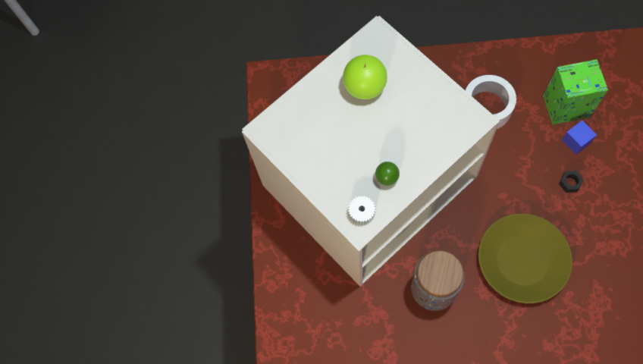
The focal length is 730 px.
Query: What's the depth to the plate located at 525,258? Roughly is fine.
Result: 5 feet
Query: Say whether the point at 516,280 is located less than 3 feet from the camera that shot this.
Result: No
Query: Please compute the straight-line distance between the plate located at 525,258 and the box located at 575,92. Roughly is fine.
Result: 1 foot
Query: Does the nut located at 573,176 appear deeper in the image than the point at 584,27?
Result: No
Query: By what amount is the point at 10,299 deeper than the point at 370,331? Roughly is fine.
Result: 2 feet
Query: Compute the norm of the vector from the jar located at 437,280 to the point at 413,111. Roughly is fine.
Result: 1 foot
